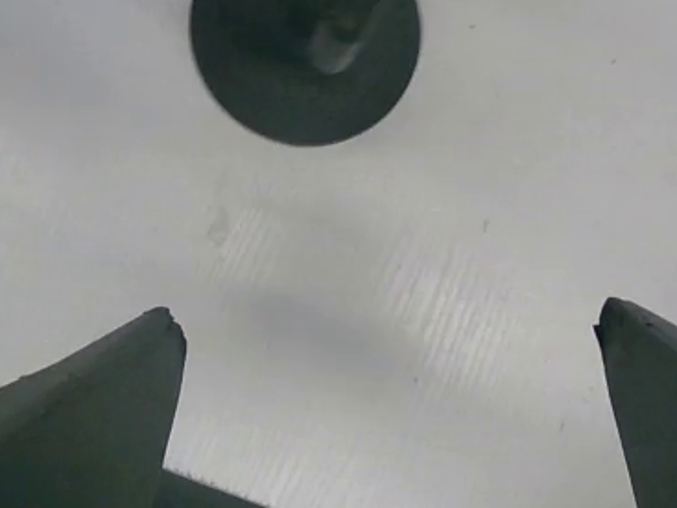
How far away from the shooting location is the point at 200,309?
0.351 meters

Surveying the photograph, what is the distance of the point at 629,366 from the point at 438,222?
23.1 centimetres

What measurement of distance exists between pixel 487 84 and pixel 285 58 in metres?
0.102

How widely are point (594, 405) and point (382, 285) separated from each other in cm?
12.4

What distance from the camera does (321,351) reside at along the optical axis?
0.352 m

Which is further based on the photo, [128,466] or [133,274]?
[133,274]

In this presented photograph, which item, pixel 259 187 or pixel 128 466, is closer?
pixel 128 466

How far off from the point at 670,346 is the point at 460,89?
0.865 ft

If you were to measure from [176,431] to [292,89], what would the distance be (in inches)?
6.71

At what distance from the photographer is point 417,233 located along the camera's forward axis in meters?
0.354

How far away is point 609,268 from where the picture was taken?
1.171 ft

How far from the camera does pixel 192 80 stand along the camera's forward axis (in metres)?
0.351

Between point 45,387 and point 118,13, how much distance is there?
287mm

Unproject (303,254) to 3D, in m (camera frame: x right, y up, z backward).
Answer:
(-0.016, 0.000, -0.352)

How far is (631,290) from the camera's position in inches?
14.06

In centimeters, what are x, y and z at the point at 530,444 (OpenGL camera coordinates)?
(9.6, -9.5, -35.5)

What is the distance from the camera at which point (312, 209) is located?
35.2 centimetres

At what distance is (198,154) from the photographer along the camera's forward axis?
351 mm

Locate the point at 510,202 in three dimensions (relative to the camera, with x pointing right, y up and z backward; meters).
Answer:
(0.086, 0.026, -0.355)

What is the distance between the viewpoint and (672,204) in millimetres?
358

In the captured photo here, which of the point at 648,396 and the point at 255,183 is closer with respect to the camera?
the point at 648,396
